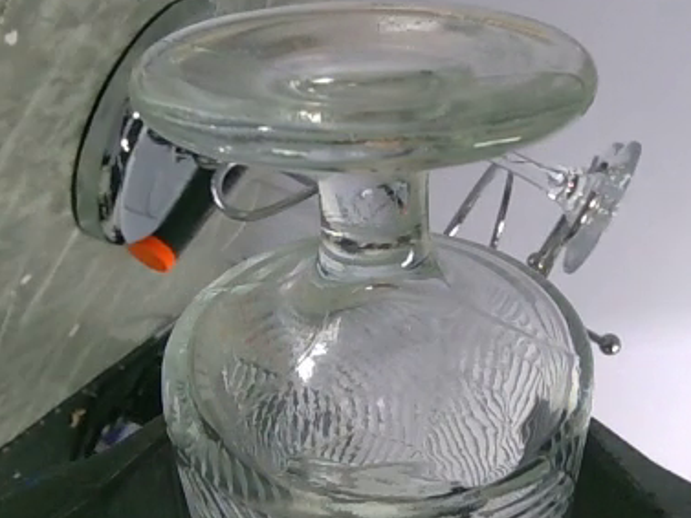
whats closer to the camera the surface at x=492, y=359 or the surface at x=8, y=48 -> the surface at x=492, y=359
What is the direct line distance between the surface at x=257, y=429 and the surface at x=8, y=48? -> around 230mm
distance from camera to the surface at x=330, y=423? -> around 98mm
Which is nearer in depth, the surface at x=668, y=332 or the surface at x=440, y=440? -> the surface at x=440, y=440
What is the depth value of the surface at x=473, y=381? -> around 99mm
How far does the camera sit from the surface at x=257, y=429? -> around 100mm
